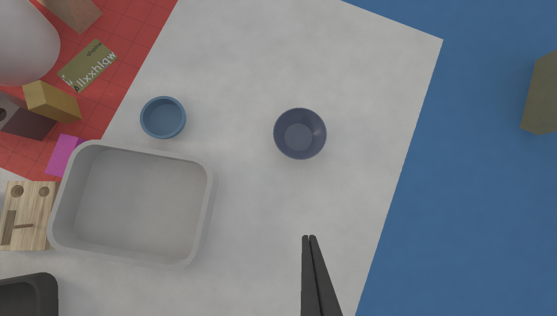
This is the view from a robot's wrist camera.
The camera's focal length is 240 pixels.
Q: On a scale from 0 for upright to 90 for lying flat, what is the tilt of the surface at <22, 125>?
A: 0 degrees.
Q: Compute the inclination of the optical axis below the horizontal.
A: 80 degrees.
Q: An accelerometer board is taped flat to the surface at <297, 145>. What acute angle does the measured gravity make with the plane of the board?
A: 90 degrees.
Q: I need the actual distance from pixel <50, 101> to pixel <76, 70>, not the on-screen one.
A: 9.6 cm.
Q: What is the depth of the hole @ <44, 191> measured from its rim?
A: 1.1 cm.
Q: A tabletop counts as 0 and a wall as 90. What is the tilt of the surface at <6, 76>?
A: 83 degrees.
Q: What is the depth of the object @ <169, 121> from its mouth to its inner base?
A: 1.4 cm.
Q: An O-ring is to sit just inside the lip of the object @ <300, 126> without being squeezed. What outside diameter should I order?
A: 7.7 cm.
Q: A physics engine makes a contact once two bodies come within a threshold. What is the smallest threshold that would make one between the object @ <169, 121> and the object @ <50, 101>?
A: 10.0 cm.
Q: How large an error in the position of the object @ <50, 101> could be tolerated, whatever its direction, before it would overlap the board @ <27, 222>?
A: 9.1 cm.
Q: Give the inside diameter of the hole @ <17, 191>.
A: 1.8 cm.
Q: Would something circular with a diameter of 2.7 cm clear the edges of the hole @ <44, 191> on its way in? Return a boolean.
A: False
